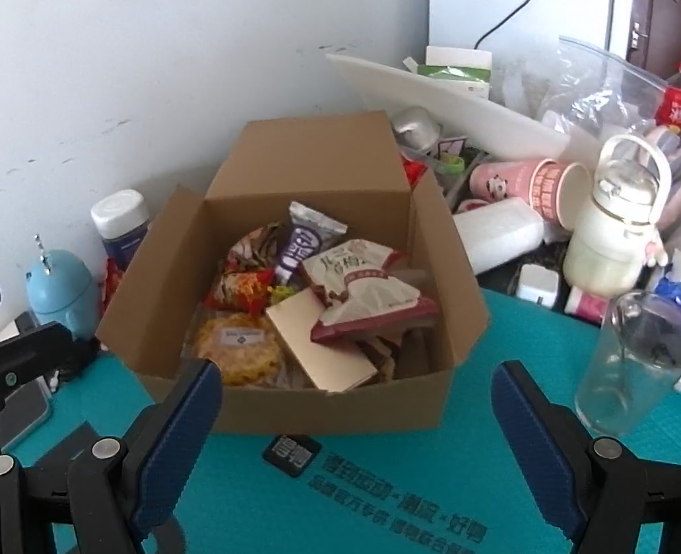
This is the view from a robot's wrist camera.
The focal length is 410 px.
From the viewpoint of this photo, point (515, 30) is 29.8 inches away.
In this image, point (616, 31) is behind point (26, 116) by roughly 11.3 inches.
From point (624, 212) to point (369, 115) it is 15.9 inches.
